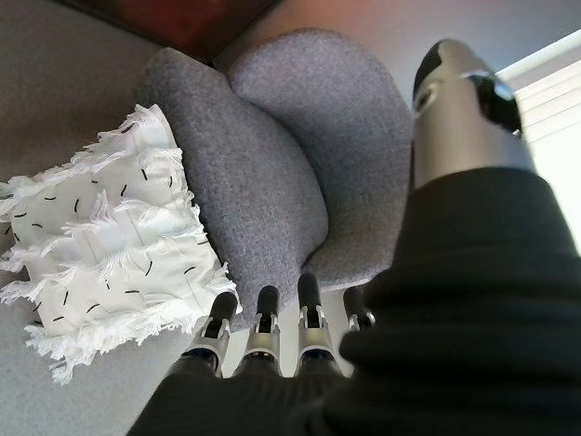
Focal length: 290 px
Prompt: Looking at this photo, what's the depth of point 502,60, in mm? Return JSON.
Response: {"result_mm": 1021}

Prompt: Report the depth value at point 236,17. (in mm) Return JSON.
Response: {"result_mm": 1295}

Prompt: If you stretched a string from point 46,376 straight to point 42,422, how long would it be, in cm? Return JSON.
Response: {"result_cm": 8}

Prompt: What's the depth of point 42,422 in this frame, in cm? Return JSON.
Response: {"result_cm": 51}

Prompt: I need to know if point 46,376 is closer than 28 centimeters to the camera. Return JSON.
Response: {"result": false}

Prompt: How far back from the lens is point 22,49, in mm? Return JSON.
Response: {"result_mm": 756}

